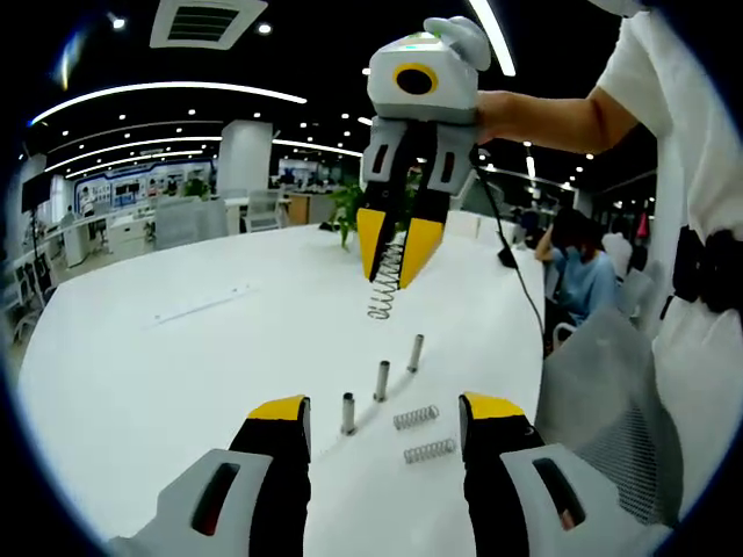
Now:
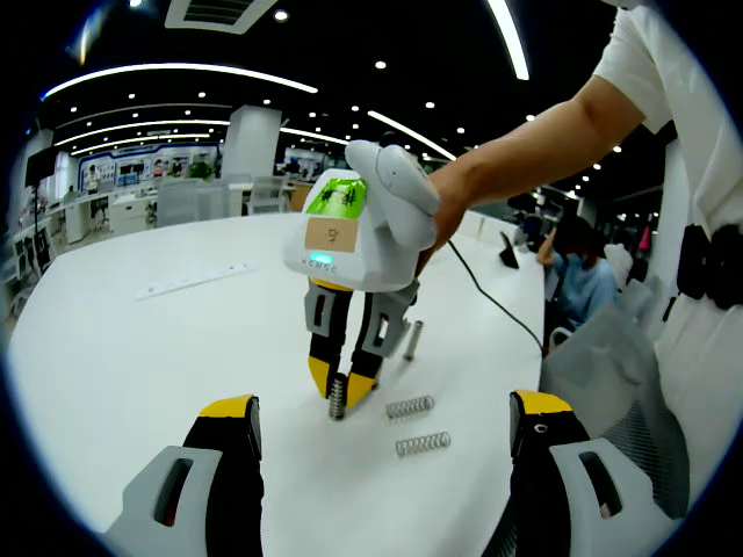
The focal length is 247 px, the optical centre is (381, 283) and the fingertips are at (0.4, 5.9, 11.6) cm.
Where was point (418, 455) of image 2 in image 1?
[426, 462]
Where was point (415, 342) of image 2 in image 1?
[417, 355]
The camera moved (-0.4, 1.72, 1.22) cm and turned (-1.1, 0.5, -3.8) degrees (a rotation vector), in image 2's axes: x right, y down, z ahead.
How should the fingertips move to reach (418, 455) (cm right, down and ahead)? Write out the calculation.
Same point in image 1: (426, 462)
Lens distortion: too large to triangulate
Estimated depth ~ 19.0 cm
Right of the camera ~ 3.6 cm
Down from the camera ~ 16.4 cm
From the fingertips = (right, down, depth) - fingertips = (3.6, 16.4, 19.0) - (0.4, 5.9, 11.6) = (3.2, 10.5, 7.4) cm
Between the fingers? no
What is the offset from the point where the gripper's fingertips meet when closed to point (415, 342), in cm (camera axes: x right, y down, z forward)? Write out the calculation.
Same point in image 1: (417, 355)
Lens distortion: too large to triangulate
Estimated depth ~ 31.5 cm
Right of the camera ~ 4.4 cm
Down from the camera ~ 7.8 cm
From the fingertips = (right, down, depth) - fingertips = (4.4, 7.8, 31.5) - (0.4, 5.9, 11.6) = (4.0, 1.9, 19.9) cm
Between the fingers? no
